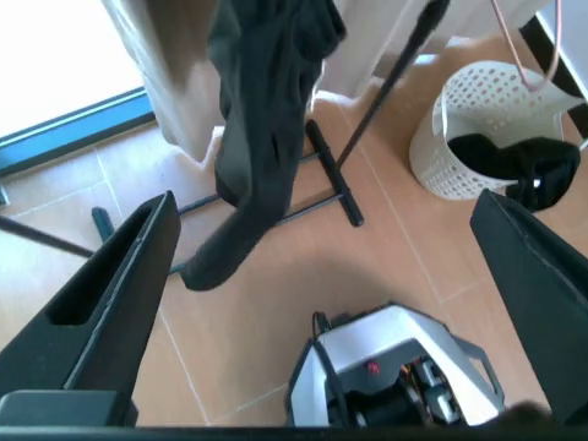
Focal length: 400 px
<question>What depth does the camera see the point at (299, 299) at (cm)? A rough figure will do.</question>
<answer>In camera coordinates, the point at (299, 299) has a depth of 127 cm.</answer>
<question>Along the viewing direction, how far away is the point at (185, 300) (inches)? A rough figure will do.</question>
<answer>The distance from the camera to the point at (185, 300) is 49 in.</answer>
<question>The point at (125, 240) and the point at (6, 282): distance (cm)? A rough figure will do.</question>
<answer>Straight-line distance, the point at (125, 240) to the point at (6, 282): 131 cm.</answer>
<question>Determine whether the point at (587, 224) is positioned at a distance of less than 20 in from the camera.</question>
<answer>no</answer>
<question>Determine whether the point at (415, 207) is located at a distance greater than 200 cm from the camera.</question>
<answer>no</answer>
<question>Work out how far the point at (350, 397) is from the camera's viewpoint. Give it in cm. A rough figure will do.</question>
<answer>The camera is separated from the point at (350, 397) by 102 cm.</answer>
